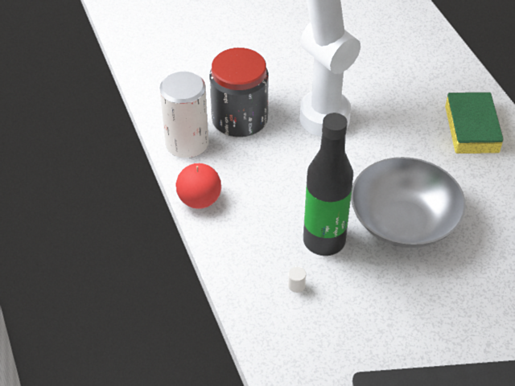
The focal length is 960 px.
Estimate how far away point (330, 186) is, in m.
1.205
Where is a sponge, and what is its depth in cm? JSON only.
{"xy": [473, 123], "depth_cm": 143.8}
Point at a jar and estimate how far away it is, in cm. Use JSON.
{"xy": [239, 92], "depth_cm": 138.5}
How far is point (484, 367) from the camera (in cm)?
118.6
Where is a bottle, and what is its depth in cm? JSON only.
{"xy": [328, 190], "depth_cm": 120.9}
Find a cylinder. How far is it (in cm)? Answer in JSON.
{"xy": [297, 279], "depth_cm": 125.3}
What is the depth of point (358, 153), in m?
1.439
